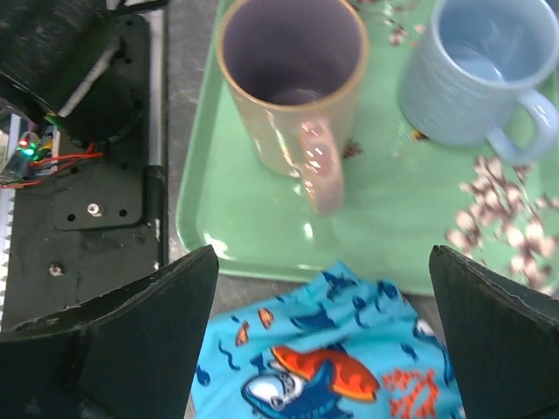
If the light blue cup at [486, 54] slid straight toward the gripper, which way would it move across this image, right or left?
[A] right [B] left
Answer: B
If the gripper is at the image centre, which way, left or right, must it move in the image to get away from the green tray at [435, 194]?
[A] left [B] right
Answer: A
